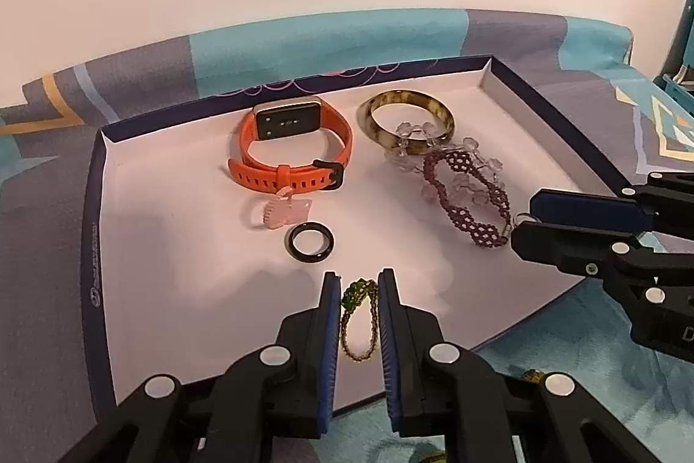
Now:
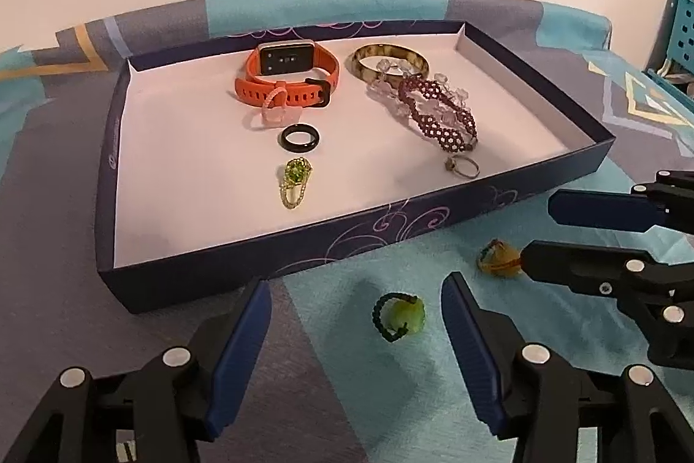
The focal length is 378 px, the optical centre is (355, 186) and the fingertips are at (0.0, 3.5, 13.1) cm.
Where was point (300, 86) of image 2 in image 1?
[307, 171]
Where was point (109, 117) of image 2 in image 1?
[84, 225]
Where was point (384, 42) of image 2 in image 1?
[401, 88]
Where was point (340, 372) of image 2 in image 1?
out of view
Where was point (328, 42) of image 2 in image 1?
[337, 93]
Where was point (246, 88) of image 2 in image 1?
[242, 171]
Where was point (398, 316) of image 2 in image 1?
out of view
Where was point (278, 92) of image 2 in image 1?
[281, 176]
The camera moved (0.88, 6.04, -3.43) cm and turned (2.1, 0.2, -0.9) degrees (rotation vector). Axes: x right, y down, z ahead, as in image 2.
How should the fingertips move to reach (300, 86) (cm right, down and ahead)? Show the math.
Same point in image 1: (307, 171)
Lens distortion: small
With the camera's turn undone = (307, 171) rotated by (-2.1, -0.2, 0.9) degrees = (306, 184)
Disparity in y = 184 - 86 = 98 px
Pixels from centre = 184 - 186 = -2 px
Depth = (focal length × move down - pixels from centre × move ahead) / disparity = (378 × 6.04 - (-2) × (-3.43)) / 98 = (2283.12 - 6.86) / 98 = 2276.26 / 98 = 23.2 cm
Right of the camera ≈ -3.5 cm
Down from the camera ≈ -6.3 cm
From the fingertips = (right, down, depth) - fingertips = (-3.5, -6.3, 23.2) - (0.0, 3.5, 13.1) = (-3.5, -9.8, 10.1) cm
Between the fingers? no
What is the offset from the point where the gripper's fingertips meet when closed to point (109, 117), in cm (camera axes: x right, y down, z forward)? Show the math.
Same point in image 1: (84, 225)
Lens distortion: too large to triangulate
Depth by eye ≈ 17.3 cm
Right of the camera ≈ -13.5 cm
Down from the camera ≈ -3.8 cm
From the fingertips = (right, down, depth) - fingertips = (-13.5, -3.8, 17.3) - (0.0, 3.5, 13.1) = (-13.5, -7.3, 4.2) cm
Between the fingers? no
